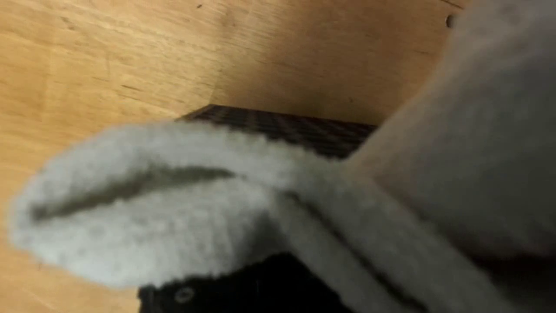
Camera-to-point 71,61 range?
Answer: 7.8 inches
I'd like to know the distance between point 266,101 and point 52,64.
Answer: 5.3 inches
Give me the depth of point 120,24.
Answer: 7.7 inches
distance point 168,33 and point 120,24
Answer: 1.1 inches
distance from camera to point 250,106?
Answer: 8.4 inches
